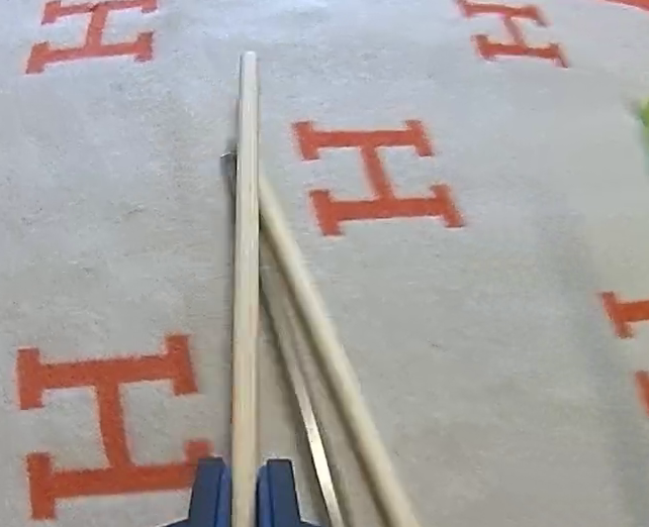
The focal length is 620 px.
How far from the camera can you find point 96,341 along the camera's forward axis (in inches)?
5.89

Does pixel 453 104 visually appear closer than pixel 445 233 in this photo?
No

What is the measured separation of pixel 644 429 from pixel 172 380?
5.45 inches

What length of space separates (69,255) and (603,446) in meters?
0.16

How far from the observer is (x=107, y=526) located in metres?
0.13

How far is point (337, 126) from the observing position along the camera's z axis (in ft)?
0.66

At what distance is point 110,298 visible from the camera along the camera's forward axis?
6.16 inches

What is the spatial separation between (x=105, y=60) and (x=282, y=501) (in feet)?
0.55

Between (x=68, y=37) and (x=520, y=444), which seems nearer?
(x=520, y=444)

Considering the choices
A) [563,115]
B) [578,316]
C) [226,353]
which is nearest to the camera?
[226,353]

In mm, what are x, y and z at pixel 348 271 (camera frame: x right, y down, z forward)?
(7, 2, 174)

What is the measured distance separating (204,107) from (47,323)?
88mm

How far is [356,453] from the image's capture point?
0.15 m

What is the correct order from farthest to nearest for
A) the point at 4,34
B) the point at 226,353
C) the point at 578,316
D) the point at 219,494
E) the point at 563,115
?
the point at 563,115
the point at 4,34
the point at 578,316
the point at 226,353
the point at 219,494

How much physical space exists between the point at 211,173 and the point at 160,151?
0.02 meters

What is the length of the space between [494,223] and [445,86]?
6.2 cm

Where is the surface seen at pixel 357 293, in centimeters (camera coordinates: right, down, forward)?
(0.9, 0.8, 17.1)

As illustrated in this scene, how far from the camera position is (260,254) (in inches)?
6.72

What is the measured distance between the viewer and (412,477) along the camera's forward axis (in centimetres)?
14.7

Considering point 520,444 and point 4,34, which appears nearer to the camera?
point 520,444

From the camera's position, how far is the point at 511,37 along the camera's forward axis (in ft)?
0.82

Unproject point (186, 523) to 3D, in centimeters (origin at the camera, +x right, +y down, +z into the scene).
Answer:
(-2.2, 4.3, 9.5)

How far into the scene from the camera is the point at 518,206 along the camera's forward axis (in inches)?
7.85
